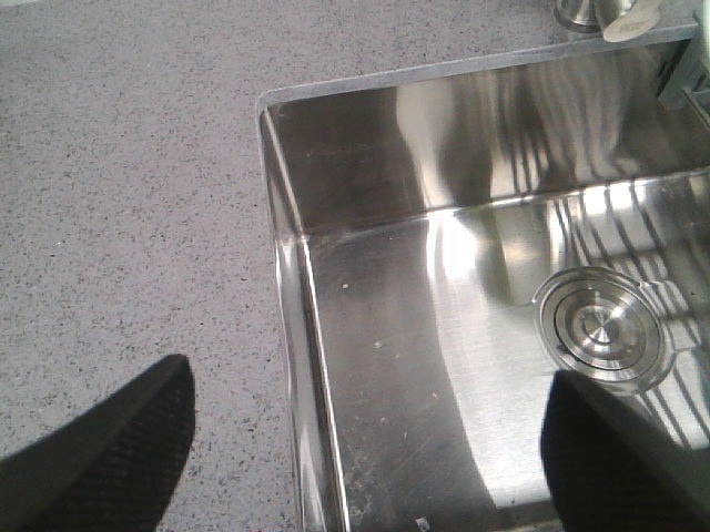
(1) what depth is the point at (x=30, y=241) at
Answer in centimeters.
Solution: 37.3
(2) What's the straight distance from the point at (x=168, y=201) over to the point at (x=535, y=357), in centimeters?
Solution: 35.7
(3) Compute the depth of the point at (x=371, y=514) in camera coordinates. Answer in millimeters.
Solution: 443
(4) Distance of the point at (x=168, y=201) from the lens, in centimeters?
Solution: 38.7
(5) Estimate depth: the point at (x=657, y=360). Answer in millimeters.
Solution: 506
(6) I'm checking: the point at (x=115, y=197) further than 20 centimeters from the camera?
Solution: yep
